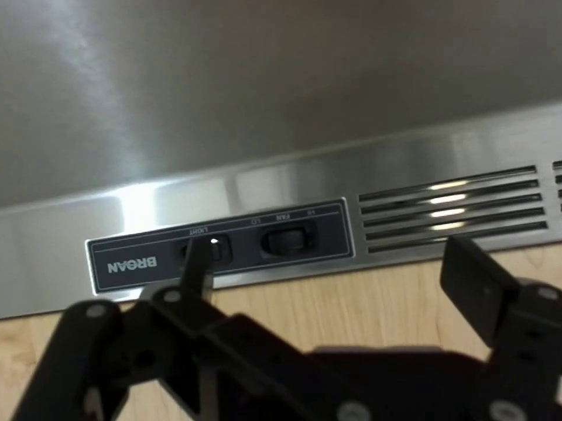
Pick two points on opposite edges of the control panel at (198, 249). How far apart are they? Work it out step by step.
Physical size ≈ 14.5 cm
Edge pixels: (90, 266), (349, 227)
Size in pixels = sqrt((349 - 90)^2 + (266 - 227)^2) = 262 px
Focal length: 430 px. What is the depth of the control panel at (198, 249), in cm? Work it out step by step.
Depth = focal length * physical size / size in pixels = 430 * 14.5 / 262 = 23.8 cm
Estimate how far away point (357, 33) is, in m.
0.145
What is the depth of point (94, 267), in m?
0.243
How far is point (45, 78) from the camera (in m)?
0.151
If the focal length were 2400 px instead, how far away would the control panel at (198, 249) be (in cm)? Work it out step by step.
Depth = focal length * physical size / size in pixels = 2400 * 14.5 / 262 = 132.8 cm
